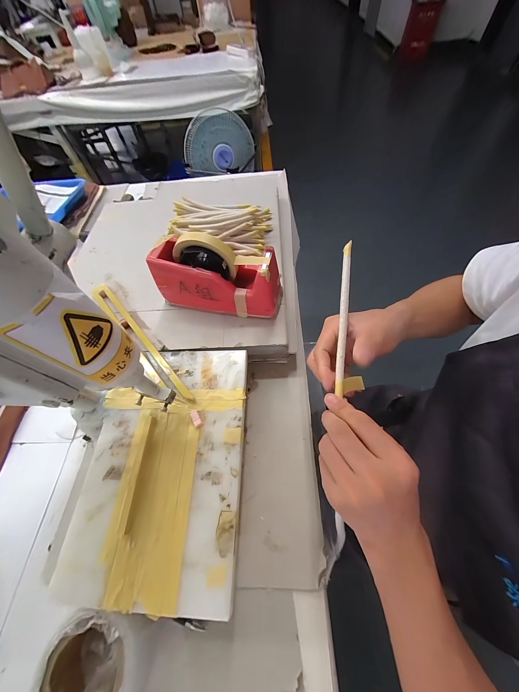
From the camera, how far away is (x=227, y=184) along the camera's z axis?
0.645 meters

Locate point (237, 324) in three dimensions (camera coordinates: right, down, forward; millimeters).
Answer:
(-37, -37, 400)

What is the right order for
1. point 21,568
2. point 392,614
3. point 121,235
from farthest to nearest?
1. point 121,235
2. point 21,568
3. point 392,614

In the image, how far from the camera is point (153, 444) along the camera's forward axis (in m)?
0.313

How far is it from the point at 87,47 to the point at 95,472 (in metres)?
1.946

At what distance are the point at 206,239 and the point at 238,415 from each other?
0.244m

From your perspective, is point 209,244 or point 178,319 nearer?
point 209,244

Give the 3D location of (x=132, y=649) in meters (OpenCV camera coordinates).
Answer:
(-0.129, 0.310, 0.243)

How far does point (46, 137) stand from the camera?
4.333ft

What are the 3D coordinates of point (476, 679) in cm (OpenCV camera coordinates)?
(16.2, 24.8, 17.7)

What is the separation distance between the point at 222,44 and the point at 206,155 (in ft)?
3.329

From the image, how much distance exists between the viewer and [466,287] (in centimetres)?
33.7

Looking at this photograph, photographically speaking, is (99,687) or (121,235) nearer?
(99,687)

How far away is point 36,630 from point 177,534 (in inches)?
8.45

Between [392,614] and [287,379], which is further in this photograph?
[287,379]

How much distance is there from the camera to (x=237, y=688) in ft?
0.817

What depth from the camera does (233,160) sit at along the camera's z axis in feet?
4.359

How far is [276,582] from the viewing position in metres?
0.285

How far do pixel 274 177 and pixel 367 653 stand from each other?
1160 mm

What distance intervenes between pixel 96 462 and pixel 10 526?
0.176m

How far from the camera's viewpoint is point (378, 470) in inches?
7.37

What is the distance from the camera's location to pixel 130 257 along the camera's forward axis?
526 millimetres

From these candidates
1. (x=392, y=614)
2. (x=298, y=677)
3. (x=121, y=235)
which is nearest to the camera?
(x=392, y=614)
